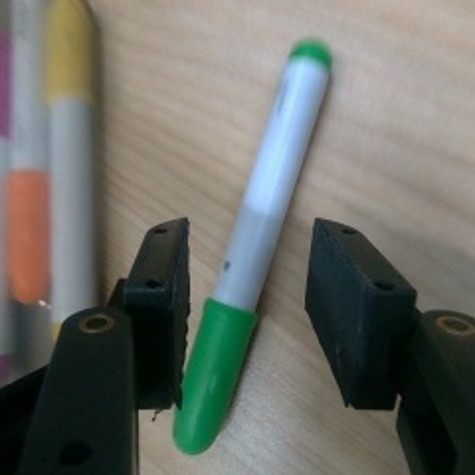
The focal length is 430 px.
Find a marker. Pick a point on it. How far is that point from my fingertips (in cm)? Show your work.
Where the fingertips would meet: at (241, 262), depth: about 11.2 cm
Marker: at (230, 317), depth: about 13.1 cm
Ahead = object depth - fingertip depth = 13.1 - 11.2 = 1.9 cm
Right of the fingertips: about -0.2 cm
Down from the fingertips: about 1.8 cm
Total distance = sqrt(ahead^2 + right^2 + down^2) = sqrt(1.9^2 + (-0.2)^2 + 1.8^2) = 2.6 cm
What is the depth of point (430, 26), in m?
0.14
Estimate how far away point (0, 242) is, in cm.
15.6
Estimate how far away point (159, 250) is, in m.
0.09
